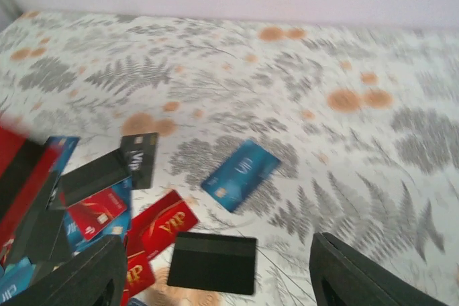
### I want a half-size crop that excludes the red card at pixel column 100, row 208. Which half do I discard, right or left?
left

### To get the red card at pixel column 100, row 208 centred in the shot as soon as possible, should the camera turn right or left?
left

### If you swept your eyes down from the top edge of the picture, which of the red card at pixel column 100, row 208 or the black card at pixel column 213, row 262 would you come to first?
the red card

